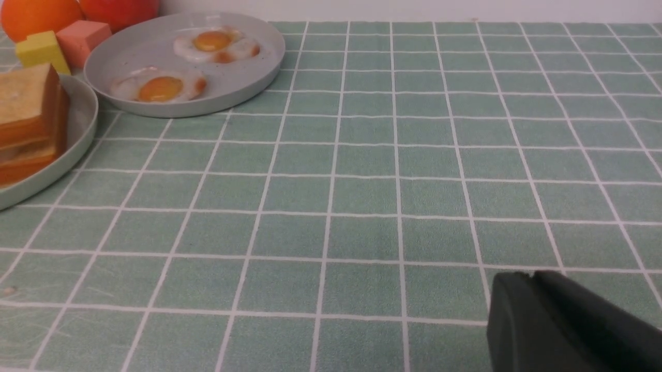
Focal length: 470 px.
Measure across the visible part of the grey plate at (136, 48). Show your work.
Actual size ≈ 18.4 cm
Edge pixels: (83, 70), (282, 60)
Size in pixels = √((282 - 83)² + (70 - 60)²) = 199 px
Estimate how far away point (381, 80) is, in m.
0.454
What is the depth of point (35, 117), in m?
0.326
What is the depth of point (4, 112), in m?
0.335
